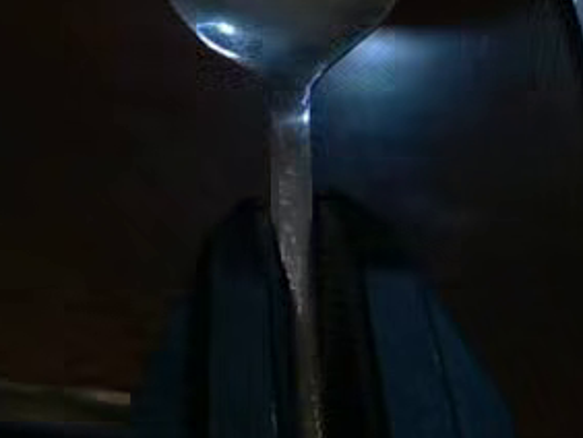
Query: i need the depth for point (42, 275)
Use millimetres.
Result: Close to 172 mm.
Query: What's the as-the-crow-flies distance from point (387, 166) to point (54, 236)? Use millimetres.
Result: 79 mm or so.
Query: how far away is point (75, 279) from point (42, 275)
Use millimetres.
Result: 7 mm
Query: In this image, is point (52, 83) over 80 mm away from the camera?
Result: yes
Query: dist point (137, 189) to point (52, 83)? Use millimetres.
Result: Approximately 37 mm.
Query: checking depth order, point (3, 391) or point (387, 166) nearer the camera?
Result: It looks like point (3, 391) is nearer.
